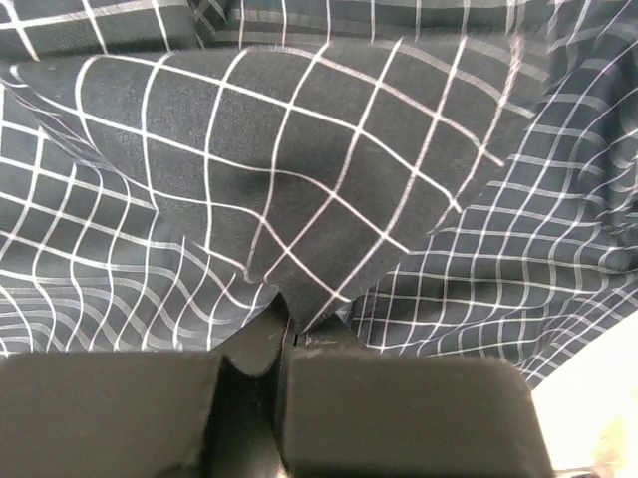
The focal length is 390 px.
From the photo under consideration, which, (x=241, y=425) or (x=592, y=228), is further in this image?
(x=592, y=228)

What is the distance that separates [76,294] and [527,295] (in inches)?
12.52

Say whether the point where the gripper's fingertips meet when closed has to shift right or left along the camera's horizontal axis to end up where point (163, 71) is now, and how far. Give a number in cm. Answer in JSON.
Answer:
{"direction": "left", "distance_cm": 4.9}

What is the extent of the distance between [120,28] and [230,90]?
0.171 feet

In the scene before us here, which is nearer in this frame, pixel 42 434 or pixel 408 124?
pixel 42 434

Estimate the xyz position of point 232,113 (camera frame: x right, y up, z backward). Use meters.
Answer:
(-0.031, 0.047, -0.140)

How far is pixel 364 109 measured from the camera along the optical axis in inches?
5.49

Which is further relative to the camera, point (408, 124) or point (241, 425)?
point (408, 124)

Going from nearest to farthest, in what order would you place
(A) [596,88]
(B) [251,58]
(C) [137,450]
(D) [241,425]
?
(C) [137,450], (D) [241,425], (B) [251,58], (A) [596,88]

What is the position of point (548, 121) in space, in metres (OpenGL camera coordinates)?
(0.138, 0.073, -0.233)

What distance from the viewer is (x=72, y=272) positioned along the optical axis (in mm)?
242

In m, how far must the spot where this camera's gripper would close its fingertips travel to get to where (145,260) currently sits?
0.14

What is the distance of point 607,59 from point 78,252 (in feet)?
1.06

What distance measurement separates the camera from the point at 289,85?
0.14 meters

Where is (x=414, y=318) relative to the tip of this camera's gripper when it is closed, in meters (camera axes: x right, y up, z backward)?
(0.074, -0.037, -0.129)

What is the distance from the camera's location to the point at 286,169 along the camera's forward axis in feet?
0.48

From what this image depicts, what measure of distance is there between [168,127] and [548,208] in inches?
9.53

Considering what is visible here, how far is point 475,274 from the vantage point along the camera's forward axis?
0.28m

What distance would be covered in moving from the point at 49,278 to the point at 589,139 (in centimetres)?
34.6

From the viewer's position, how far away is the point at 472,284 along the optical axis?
11.22 inches

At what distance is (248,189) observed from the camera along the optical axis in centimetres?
14.8

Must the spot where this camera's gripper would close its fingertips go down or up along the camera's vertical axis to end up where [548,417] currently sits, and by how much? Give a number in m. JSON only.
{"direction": "down", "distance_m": 0.156}

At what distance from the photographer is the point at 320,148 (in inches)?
5.63

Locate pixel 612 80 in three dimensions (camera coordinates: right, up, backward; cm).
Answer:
(16.6, 9.2, -21.9)

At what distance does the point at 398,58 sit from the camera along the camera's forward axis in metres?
0.14

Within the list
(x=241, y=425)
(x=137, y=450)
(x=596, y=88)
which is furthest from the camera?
(x=596, y=88)

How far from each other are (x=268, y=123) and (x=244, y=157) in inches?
0.60
